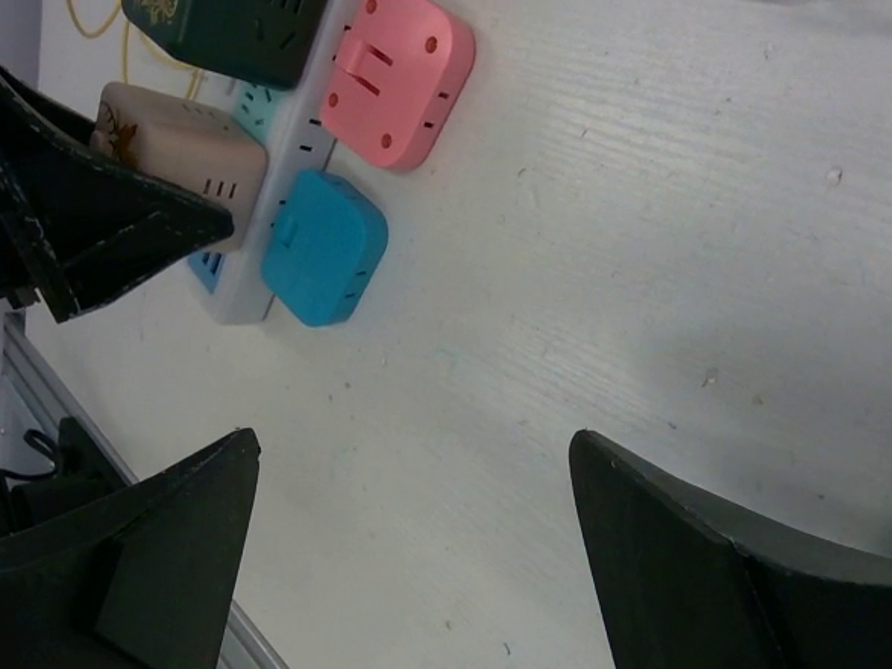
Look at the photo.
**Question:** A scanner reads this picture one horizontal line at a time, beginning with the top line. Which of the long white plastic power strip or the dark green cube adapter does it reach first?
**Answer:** the dark green cube adapter

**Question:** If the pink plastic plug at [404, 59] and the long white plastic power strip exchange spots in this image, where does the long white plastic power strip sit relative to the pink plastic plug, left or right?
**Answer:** right

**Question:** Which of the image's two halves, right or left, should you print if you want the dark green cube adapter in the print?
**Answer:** left

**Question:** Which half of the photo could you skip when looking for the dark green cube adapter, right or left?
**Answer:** right

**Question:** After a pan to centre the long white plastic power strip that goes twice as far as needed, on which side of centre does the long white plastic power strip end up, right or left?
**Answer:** right

